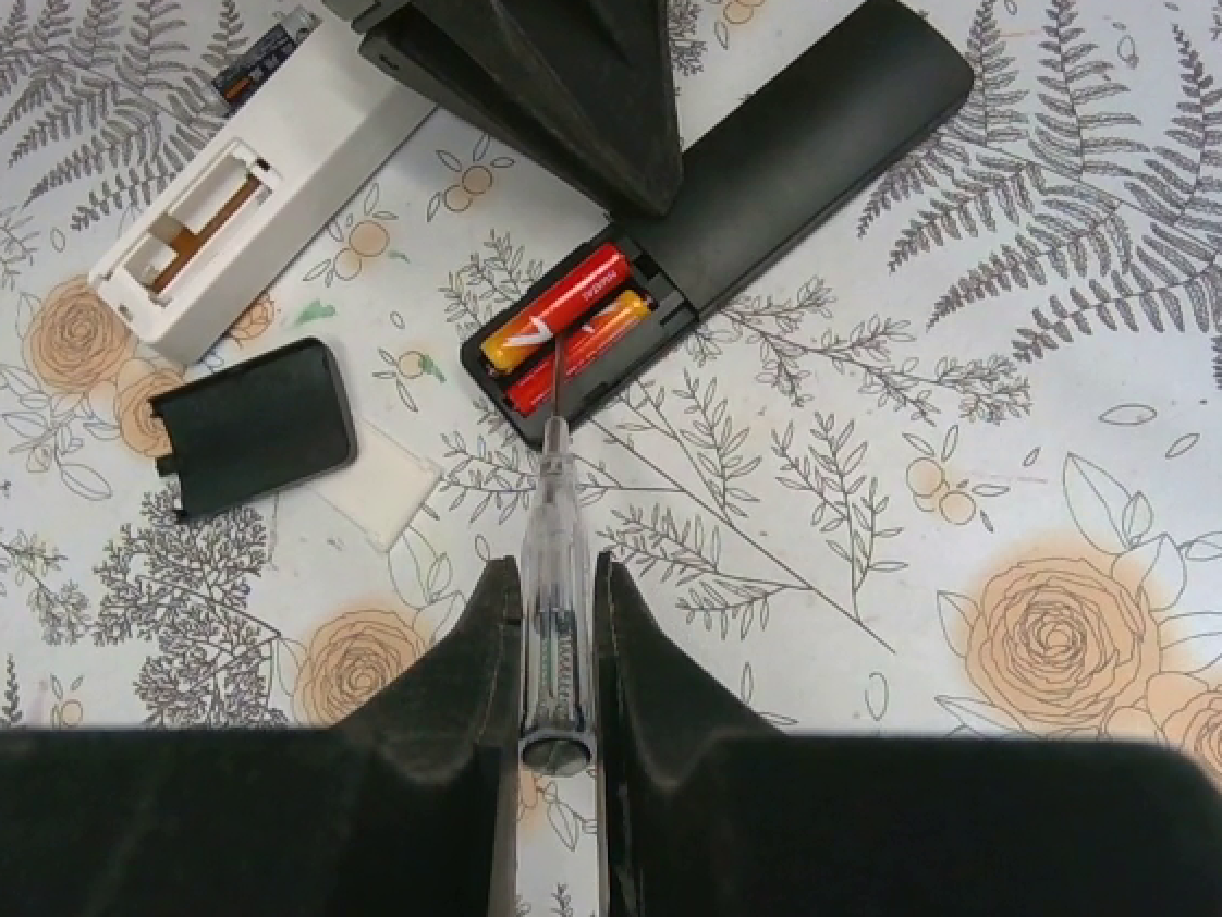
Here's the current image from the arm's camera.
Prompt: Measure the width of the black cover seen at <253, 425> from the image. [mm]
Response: 39

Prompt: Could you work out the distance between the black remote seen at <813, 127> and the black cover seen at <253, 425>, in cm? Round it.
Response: 17

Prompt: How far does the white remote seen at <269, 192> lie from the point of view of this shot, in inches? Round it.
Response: 10

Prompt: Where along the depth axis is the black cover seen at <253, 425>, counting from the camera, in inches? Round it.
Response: 9

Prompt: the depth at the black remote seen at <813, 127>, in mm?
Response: 220

